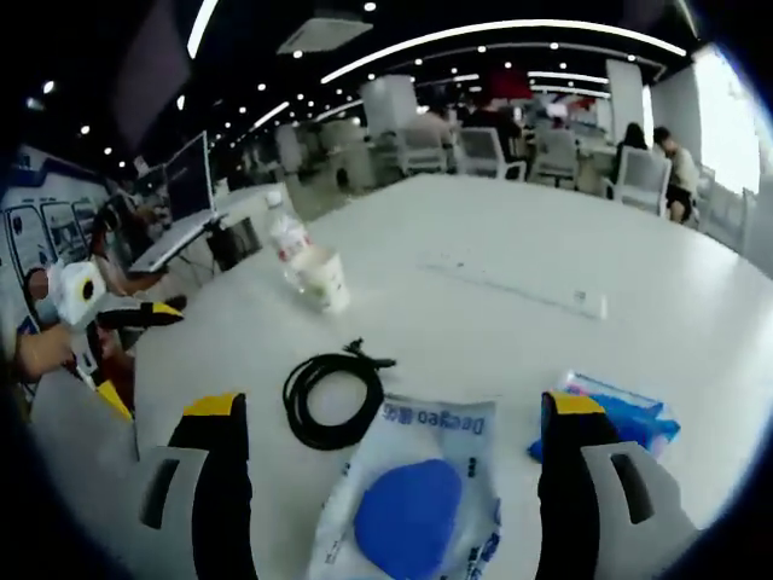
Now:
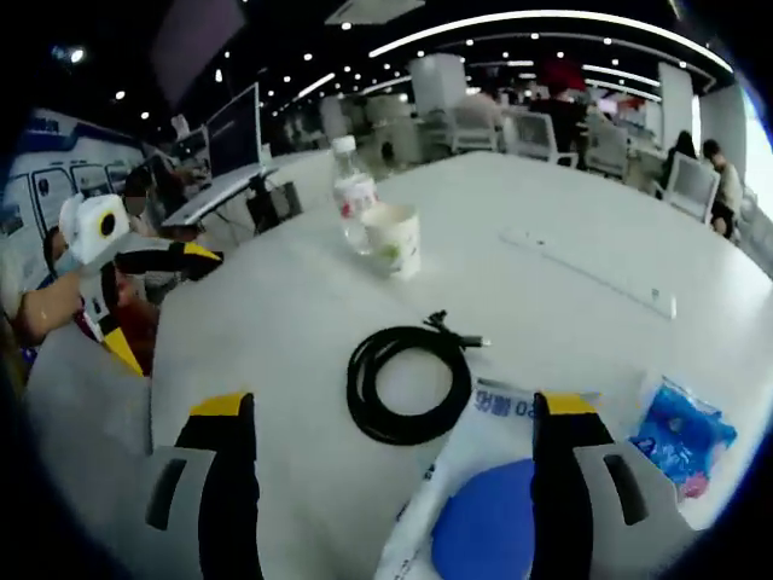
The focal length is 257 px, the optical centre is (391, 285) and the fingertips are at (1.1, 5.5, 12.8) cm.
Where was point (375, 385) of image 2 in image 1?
[307, 402]
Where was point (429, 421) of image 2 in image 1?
[347, 429]
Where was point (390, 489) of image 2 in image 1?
[317, 485]
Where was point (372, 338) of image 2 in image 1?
[304, 366]
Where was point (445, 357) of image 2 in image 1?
[364, 377]
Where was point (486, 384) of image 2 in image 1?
[392, 398]
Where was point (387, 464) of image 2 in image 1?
[317, 465]
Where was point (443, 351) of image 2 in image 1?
[362, 372]
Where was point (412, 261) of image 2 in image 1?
[339, 296]
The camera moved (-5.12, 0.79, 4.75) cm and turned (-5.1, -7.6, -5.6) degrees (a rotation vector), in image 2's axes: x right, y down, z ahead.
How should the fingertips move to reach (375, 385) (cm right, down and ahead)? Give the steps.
Same point in image 1: (307, 402)
Lens distortion: too large to triangulate
Estimated depth ≈ 20.0 cm
Right of the camera ≈ -1.3 cm
Down from the camera ≈ 8.2 cm
Offset = (right, down, depth) − fingertips = (-1.3, 8.2, 20.0) − (1.1, 5.5, 12.8) = (-2.4, 2.7, 7.2) cm
Would the fingertips close on that exact spot? no
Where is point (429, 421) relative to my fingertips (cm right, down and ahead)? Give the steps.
Same point in image 1: (347, 429)
Lens distortion: too large to triangulate
Estimated depth ≈ 16.9 cm
Right of the camera ≈ 2.8 cm
Down from the camera ≈ 10.0 cm
Offset = (right, down, depth) − fingertips = (2.8, 10.0, 16.9) − (1.1, 5.5, 12.8) = (1.7, 4.5, 4.1) cm
Would the fingertips close on that exact spot? no
